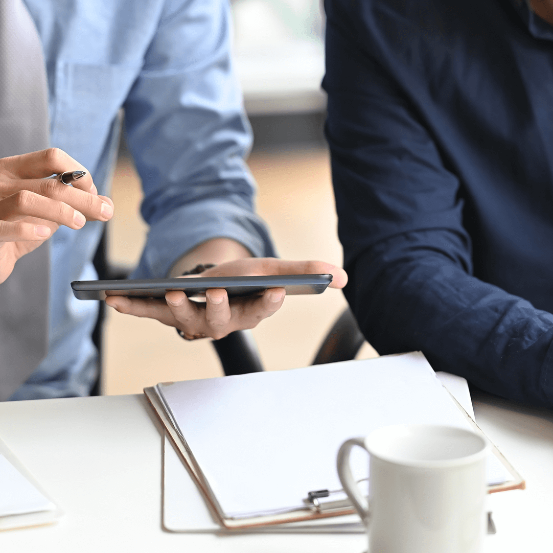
### How long is the black tablet near column 200, row 286 in actual size?
about 22.1 centimeters

### Camera-to-clipboard near column 315, row 496 range?
about 100.5 centimeters

### Compute the norm of the vector from the clipboard near column 315, row 496 to the black tablet near column 200, row 286.
about 22.0 centimeters

